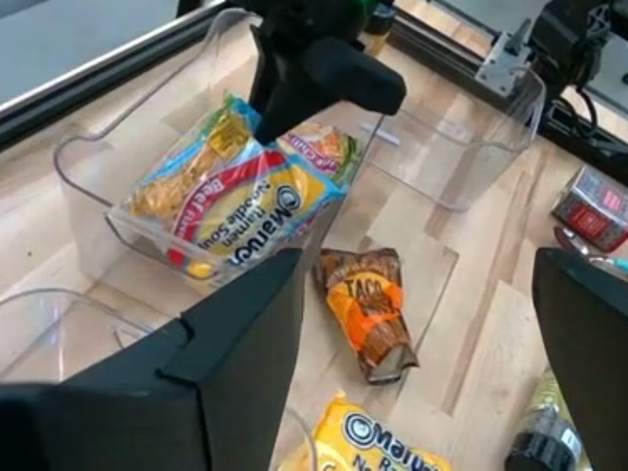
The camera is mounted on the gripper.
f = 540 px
Operator: Is the fingertip distance to the packet at <360, 280> shorter than 82cm?
Robot: yep
